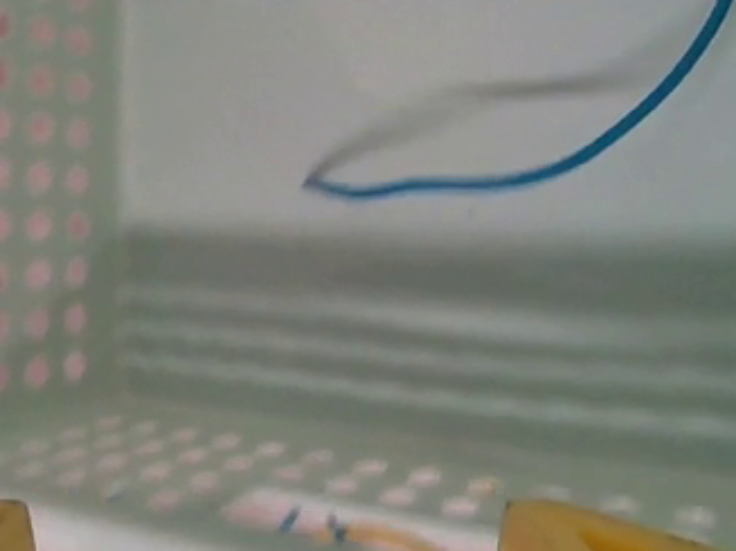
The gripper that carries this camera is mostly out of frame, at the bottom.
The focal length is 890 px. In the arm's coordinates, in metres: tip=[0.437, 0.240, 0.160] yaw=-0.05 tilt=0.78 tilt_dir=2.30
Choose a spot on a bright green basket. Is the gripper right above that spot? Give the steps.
Bright green basket: at (163, 347)
Where the gripper would land: (603, 393)
Gap right in the image ≈ -0.136 m
Gap up in the image ≈ 0.005 m
Image right, in the arm's axes = (cos(yaw), sin(yaw)) = (cos(-0.05), sin(-0.05)) = (0.999, -0.050)
Image up, in the arm's axes = (-sin(yaw), cos(yaw)) = (0.050, 0.999)
Move = gap right × image right + gap up × image up = -0.136 × (0.999, -0.050) + 0.005 × (0.050, 0.999) = (-0.136, 0.012) m
Goal = tip + move = (0.437, 0.240) + (-0.136, 0.012) = (0.301, 0.252) m
Distance to move = √((-0.136)² + 0.012²) = 0.137 m
Lined up (within 0.02 m)? 0.137 ≥ 0.02, so no
